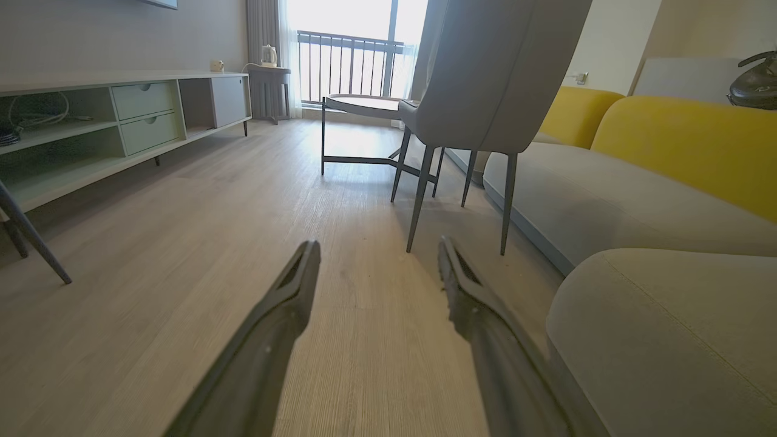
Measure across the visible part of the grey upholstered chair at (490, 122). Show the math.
True span ≈ 41.3 cm
Opposite edges: (424, 94), (532, 140)
Span in the image = √((532 − 424)² + (140 − 94)²) = 117 px
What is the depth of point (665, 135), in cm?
133.7
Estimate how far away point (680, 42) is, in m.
1.919
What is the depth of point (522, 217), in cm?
134.4
